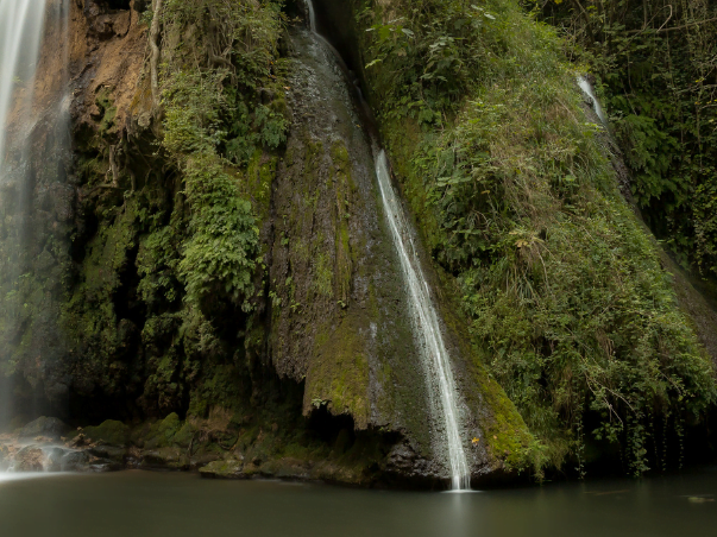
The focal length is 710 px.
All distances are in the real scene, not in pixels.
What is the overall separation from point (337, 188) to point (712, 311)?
19.0ft

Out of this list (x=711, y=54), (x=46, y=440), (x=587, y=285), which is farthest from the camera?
(x=711, y=54)

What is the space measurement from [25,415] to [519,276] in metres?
7.59

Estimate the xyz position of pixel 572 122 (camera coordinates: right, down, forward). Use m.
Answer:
(2.74, -1.89, 9.64)

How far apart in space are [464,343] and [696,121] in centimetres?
709

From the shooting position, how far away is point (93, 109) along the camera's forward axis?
34.3 ft

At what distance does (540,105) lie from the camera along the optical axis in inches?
386

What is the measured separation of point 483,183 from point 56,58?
736 cm

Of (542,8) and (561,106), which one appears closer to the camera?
(561,106)

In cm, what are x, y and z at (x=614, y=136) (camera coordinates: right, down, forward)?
(408, -214, 1207)

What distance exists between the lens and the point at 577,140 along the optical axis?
31.2 feet

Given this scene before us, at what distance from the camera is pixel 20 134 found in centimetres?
1082

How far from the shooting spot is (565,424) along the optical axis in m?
7.89

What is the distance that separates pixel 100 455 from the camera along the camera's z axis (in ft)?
30.5

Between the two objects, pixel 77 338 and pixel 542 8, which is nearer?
pixel 77 338

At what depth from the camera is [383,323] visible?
7.83m

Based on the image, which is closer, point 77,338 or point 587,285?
point 587,285

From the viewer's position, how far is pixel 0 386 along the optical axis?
411 inches

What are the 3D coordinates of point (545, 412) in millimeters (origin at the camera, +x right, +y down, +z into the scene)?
(1952, 1541, 7818)

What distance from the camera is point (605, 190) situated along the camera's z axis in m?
9.97

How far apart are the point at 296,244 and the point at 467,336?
2.26 m

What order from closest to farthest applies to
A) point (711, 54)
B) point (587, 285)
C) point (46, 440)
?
point (587, 285)
point (46, 440)
point (711, 54)

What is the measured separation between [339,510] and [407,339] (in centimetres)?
215
